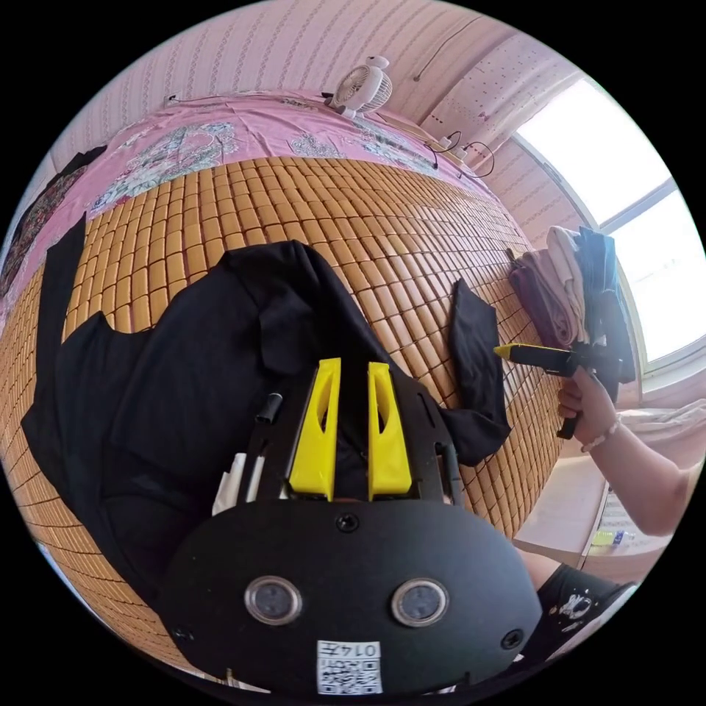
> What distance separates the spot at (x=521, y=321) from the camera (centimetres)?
50.9 cm
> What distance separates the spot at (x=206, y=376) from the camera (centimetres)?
20.4 cm
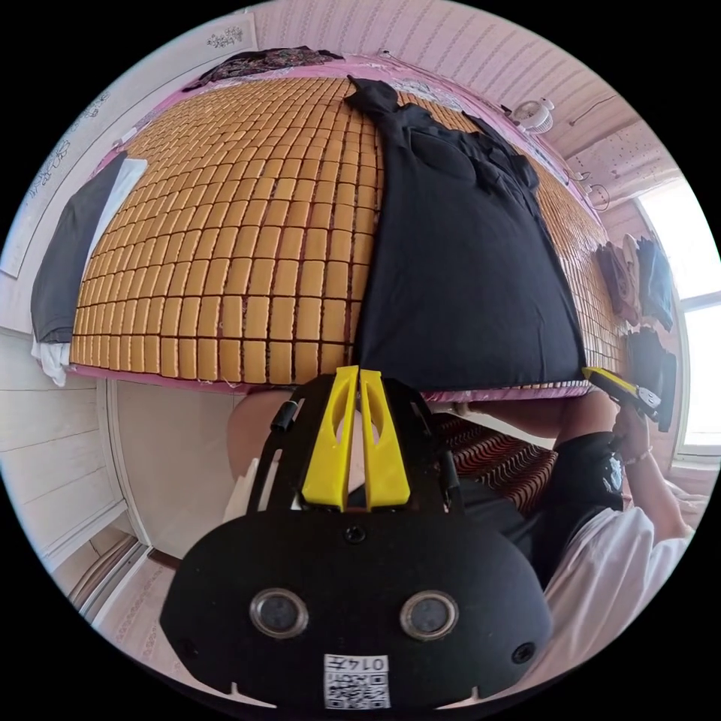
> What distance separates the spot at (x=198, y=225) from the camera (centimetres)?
22.5 cm
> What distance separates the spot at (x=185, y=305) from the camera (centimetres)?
22.4 cm
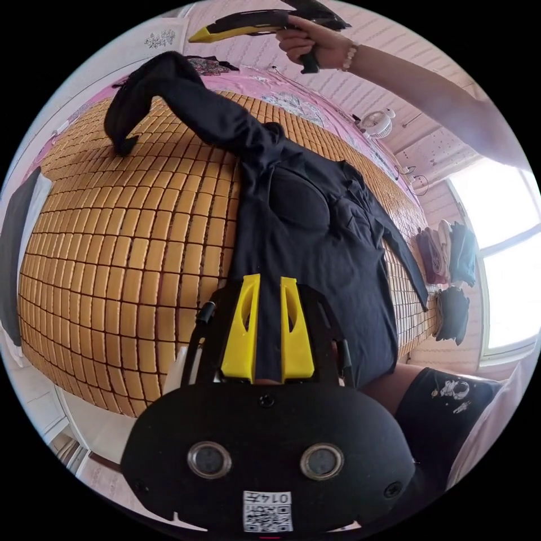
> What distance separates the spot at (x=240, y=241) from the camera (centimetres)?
27.7 cm
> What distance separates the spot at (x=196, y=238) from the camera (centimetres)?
25.8 cm
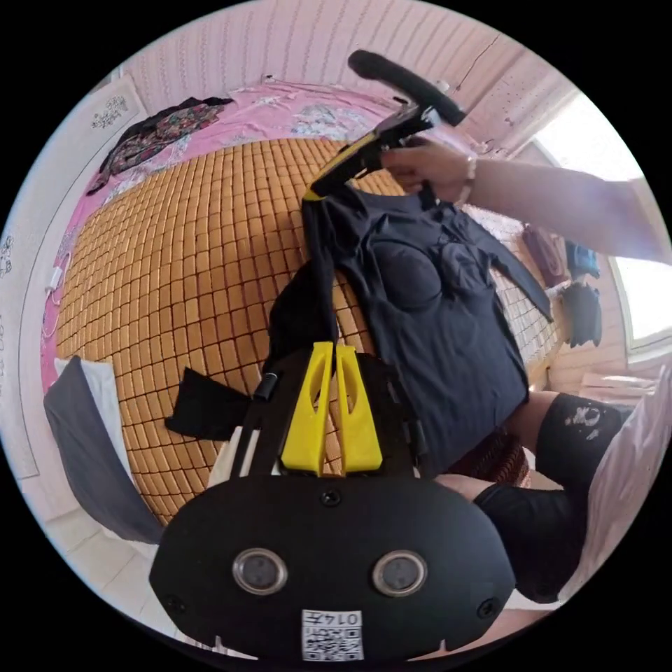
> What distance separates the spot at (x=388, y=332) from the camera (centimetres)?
39.7 cm
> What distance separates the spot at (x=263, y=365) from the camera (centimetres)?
33.4 cm
